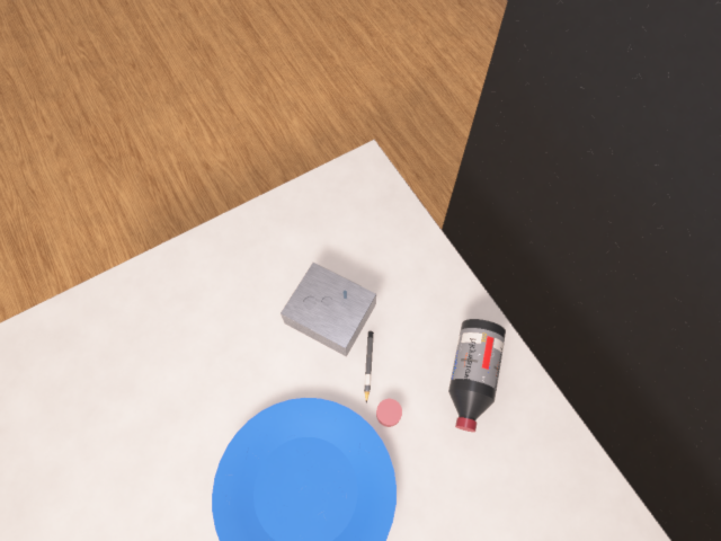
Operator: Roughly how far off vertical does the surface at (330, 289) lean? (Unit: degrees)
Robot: 90 deg.
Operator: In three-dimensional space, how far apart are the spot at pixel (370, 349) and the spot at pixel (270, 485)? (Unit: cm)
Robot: 24.9 cm.
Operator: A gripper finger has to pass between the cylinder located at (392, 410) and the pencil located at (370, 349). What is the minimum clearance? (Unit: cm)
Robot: 1.8 cm.
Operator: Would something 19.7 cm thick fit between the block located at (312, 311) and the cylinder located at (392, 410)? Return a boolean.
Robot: False
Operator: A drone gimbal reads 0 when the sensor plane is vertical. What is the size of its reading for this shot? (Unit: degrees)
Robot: 66 deg.
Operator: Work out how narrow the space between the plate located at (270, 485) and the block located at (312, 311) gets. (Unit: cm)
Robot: 7.7 cm.
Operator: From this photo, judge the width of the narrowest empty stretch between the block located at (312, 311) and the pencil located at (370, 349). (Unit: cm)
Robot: 1.1 cm.
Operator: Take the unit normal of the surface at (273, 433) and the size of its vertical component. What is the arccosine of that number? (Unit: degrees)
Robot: 19 deg.
